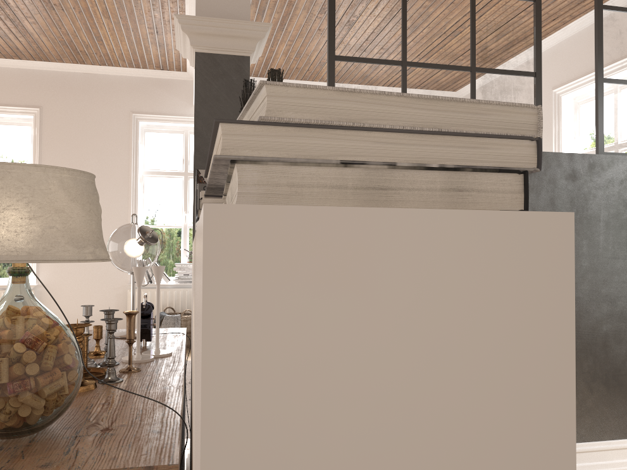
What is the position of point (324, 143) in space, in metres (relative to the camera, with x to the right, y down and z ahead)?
(0.01, -0.05, 0.34)

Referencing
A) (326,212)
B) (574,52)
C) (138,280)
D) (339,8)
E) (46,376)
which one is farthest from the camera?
(574,52)

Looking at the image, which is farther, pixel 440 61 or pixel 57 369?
pixel 440 61

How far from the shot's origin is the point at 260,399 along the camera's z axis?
1.00 ft

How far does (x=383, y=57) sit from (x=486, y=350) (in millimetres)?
2458

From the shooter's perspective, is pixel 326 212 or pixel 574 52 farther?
pixel 574 52

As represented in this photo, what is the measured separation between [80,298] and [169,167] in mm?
1777

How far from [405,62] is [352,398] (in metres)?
2.52

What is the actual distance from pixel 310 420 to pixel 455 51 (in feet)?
8.75

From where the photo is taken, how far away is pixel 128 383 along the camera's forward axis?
1.28 m

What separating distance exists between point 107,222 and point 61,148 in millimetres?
941

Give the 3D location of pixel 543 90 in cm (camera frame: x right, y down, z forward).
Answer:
(225, -142, 548)

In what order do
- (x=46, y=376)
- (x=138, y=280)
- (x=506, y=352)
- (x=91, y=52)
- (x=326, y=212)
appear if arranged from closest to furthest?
(x=326, y=212) → (x=506, y=352) → (x=46, y=376) → (x=138, y=280) → (x=91, y=52)

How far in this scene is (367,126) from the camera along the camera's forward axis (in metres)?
0.34

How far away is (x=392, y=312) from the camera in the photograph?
323mm

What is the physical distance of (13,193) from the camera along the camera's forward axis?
838 mm

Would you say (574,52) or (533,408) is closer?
(533,408)

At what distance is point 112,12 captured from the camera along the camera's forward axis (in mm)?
4831

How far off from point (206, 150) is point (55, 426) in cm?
152

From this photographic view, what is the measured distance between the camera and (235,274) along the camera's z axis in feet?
1.00

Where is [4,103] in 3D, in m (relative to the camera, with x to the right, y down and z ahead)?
(-3.34, -1.42, 6.09)

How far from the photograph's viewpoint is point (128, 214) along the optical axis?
6.33m

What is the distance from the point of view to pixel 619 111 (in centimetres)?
288
